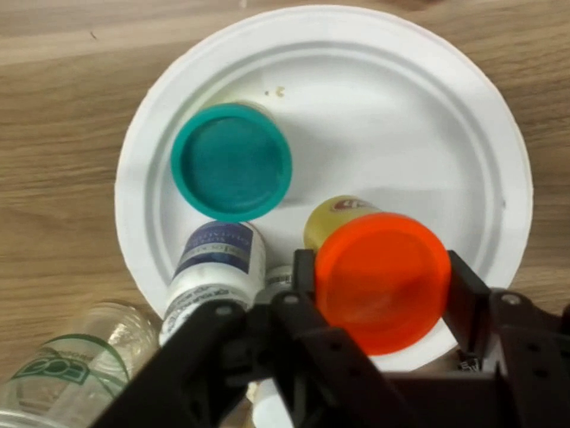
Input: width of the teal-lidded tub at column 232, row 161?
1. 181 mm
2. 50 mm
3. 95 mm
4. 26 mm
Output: 2.
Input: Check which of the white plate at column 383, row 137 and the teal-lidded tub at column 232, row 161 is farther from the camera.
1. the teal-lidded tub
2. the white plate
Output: 2.
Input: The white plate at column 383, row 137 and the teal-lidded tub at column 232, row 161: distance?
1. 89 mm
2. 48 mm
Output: 1.
